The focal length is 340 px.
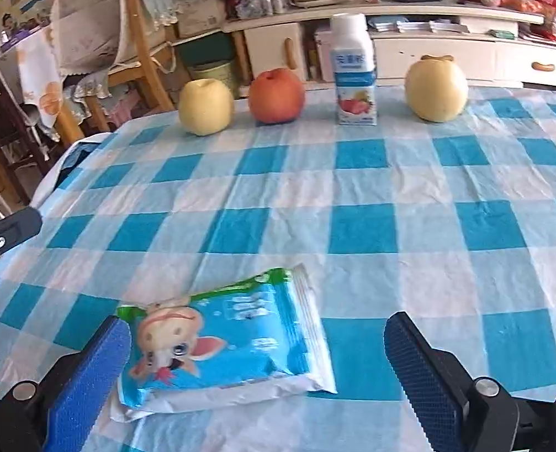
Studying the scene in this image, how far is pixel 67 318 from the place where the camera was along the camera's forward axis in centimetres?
26.1

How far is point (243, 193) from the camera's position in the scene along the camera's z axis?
0.343 metres

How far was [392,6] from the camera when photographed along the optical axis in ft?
3.709

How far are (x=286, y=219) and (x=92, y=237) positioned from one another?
22.1cm

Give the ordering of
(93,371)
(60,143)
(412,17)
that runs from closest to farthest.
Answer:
(93,371)
(412,17)
(60,143)

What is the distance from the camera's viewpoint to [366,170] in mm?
333

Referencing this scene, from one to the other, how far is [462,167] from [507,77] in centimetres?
134.1

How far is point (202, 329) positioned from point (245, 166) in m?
0.233

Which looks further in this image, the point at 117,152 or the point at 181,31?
the point at 181,31

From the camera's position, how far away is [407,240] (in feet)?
0.840

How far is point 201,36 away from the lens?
1.417 metres

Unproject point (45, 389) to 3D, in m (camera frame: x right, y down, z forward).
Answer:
(-0.059, 0.042, 0.065)

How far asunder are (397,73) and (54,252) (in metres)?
1.425

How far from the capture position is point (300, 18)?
1.244 metres

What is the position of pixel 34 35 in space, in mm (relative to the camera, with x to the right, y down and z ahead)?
(-1028, -821, 1004)

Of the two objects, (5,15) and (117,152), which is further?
(5,15)

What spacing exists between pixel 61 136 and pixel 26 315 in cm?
139.8

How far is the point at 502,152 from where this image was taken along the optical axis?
0.310m

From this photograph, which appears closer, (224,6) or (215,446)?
(215,446)

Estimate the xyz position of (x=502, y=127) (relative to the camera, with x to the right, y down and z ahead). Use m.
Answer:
(0.281, -0.121, 0.345)

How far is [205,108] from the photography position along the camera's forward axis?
1.392ft

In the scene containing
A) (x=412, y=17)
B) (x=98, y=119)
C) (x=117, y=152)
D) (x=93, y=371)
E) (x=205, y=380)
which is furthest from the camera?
(x=98, y=119)

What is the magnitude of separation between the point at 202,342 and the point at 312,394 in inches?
2.85
